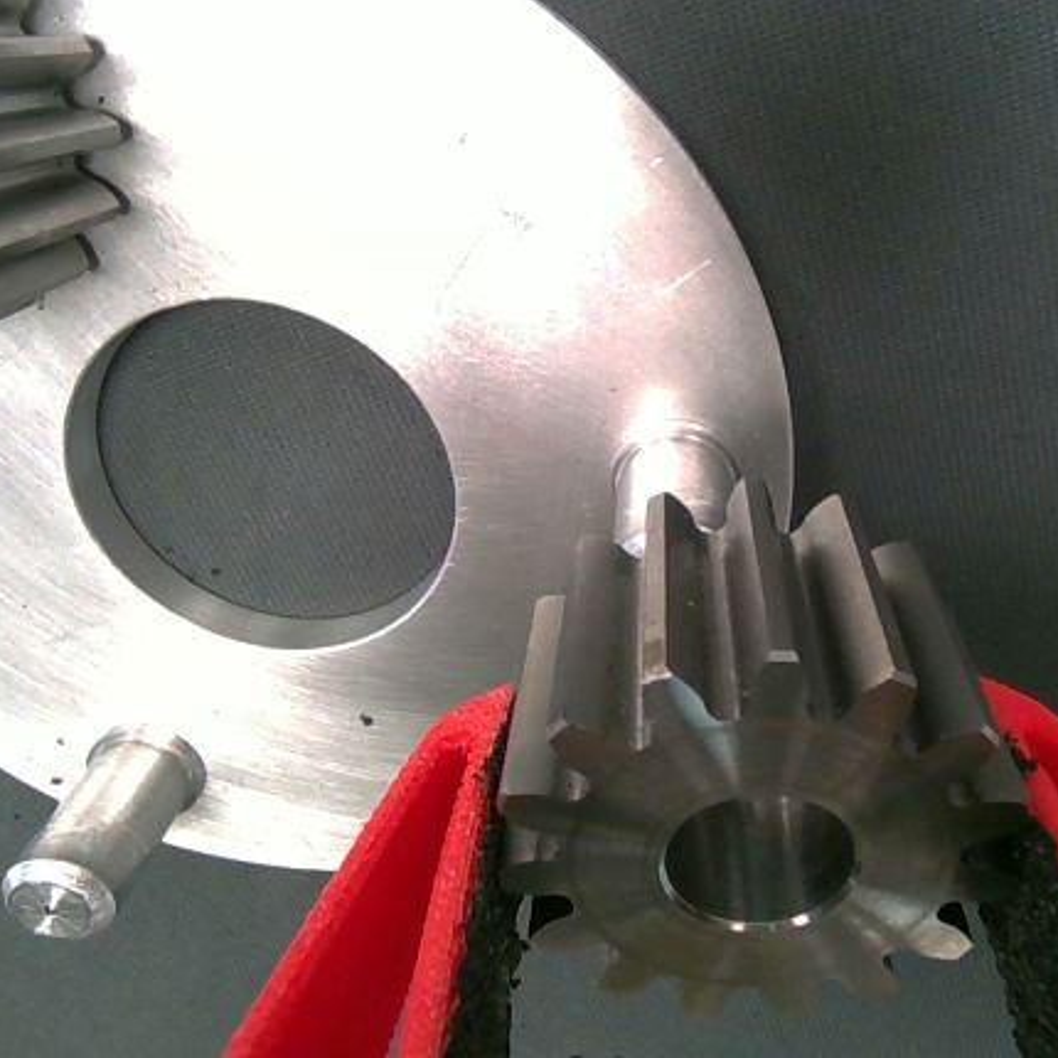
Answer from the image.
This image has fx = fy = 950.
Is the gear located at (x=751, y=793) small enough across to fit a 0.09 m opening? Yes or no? Yes
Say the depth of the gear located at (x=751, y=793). Around 7.3 cm
